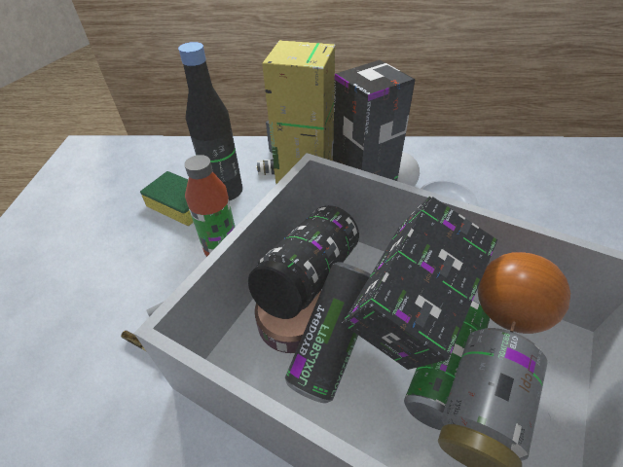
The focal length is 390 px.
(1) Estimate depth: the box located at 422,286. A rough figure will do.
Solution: The distance from the camera to the box located at 422,286 is 33 cm.
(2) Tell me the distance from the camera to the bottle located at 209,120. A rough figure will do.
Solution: Looking through the camera, the bottle located at 209,120 is about 53 cm away.
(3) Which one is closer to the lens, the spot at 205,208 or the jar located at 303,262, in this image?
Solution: The spot at 205,208 and the jar located at 303,262 differ in depth, and the closer of them is the jar located at 303,262.
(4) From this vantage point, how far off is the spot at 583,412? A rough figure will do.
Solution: From the lens, the spot at 583,412 is about 40 cm away.
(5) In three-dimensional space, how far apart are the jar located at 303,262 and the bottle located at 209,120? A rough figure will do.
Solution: The actual distance between the jar located at 303,262 and the bottle located at 209,120 is close to 26 cm.
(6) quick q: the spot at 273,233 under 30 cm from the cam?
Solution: no
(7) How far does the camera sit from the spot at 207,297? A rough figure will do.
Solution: The distance from the camera to the spot at 207,297 comes out to 40 cm.
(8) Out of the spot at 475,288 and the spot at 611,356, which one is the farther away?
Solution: Looking at the spot at 475,288 and the spot at 611,356, the one further back is the spot at 611,356.
